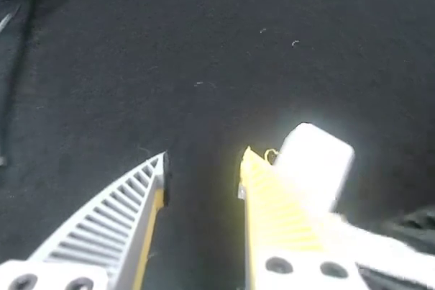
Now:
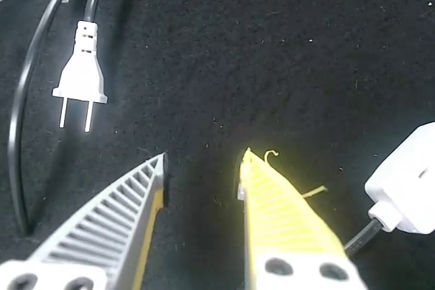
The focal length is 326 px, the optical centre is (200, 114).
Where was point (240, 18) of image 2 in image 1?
[129, 70]
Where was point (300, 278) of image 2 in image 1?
on the gripper
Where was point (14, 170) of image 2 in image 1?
out of view
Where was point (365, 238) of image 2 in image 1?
hidden
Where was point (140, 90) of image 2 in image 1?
[35, 149]
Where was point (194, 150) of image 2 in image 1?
hidden
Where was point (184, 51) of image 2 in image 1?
[78, 106]
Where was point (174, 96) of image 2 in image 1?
[70, 151]
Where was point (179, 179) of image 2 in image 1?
hidden
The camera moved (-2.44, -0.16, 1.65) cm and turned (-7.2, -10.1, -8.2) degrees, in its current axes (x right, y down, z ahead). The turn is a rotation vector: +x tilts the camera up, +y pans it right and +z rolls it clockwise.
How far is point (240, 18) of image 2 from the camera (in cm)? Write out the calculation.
In image 1: (129, 70)
Lens distortion: small
Corrected for the turn = (129, 70) rotated by (7.2, 10.1, 8.2) degrees = (196, 23)
Shift in x = 196 − 240 = -44 px
Pixels from centre = 196 − 200 = -4 px
Depth = (focal length × move right − pixels from centre × move ahead) / shift = (326 × (-2.44) − (-4) × 1.65) / (-44) = (-795.44 − (-6.6)) / (-44) = -788.84 / (-44) = 17.9 cm
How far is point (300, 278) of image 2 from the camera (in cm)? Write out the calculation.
In image 1: it moves with the camera, so can't triangulate
Estimated depth ≈ 7.0 cm
